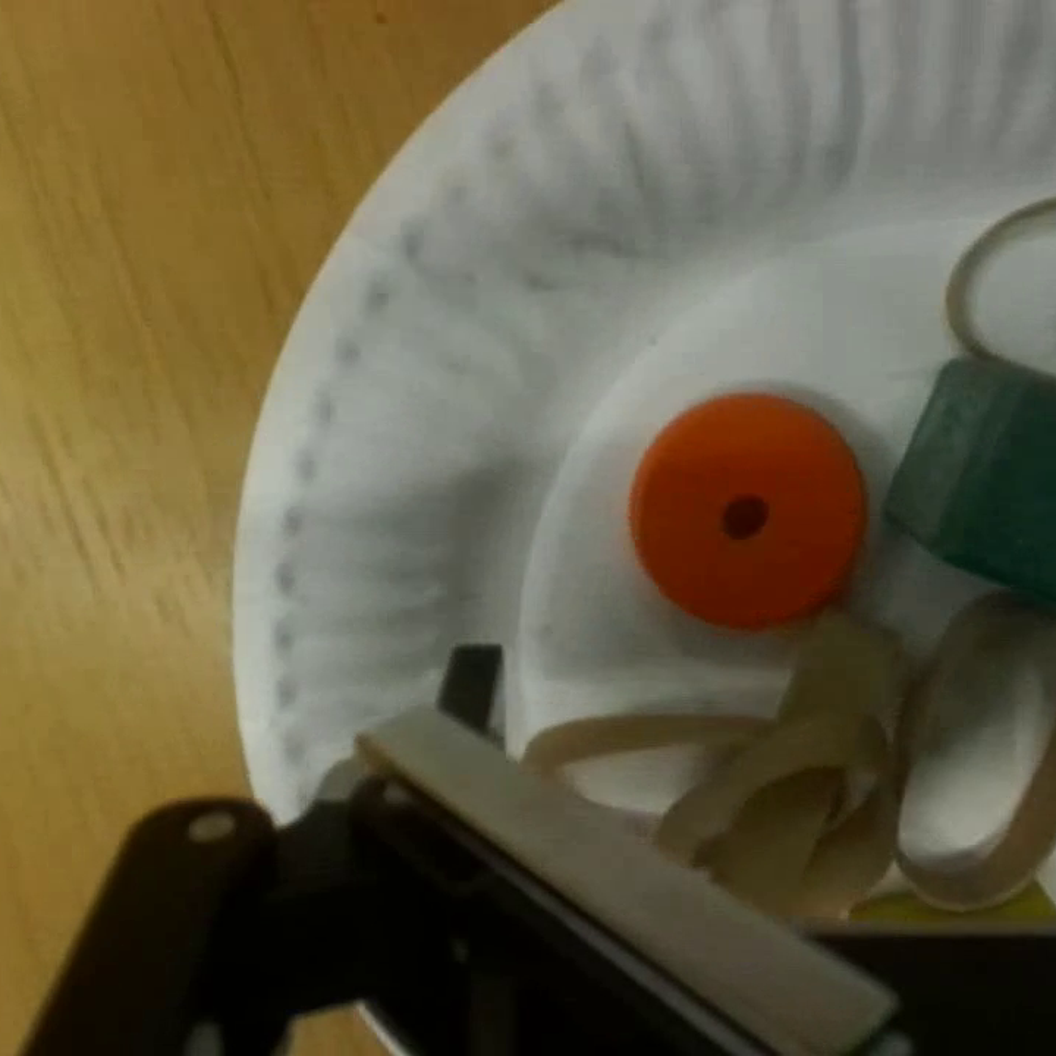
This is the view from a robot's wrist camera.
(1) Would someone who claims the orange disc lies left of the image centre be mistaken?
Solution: Yes.
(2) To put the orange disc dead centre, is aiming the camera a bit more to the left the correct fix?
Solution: No.
